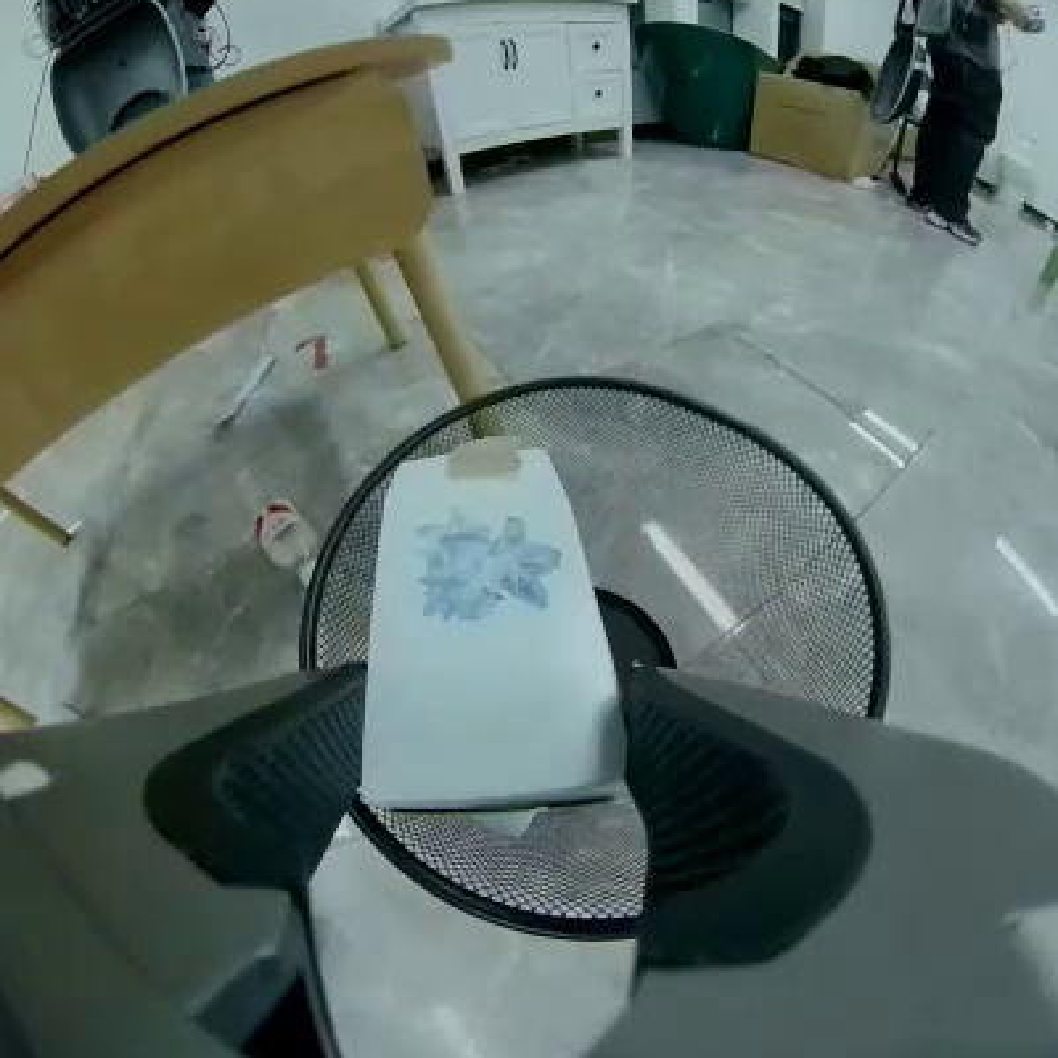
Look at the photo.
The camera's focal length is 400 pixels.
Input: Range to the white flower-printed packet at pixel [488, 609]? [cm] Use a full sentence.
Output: The estimated depth of the white flower-printed packet at pixel [488, 609] from the camera is 10.2 cm.
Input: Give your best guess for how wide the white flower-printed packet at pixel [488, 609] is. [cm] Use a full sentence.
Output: The white flower-printed packet at pixel [488, 609] has a width of 6.1 cm.
